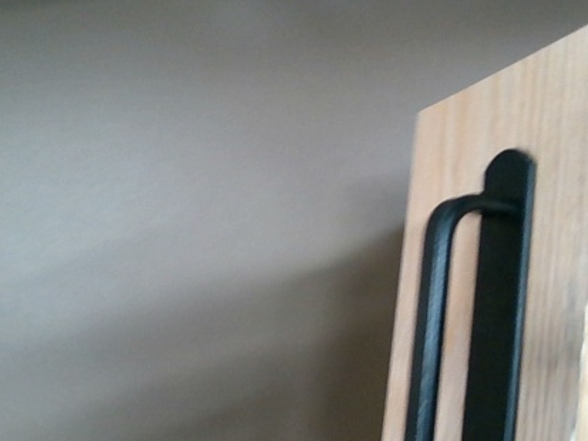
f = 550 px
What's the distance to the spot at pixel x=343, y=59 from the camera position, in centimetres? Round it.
Somewhere near 48 cm.
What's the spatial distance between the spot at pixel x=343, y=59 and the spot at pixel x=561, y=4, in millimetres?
I'd say 237 mm.
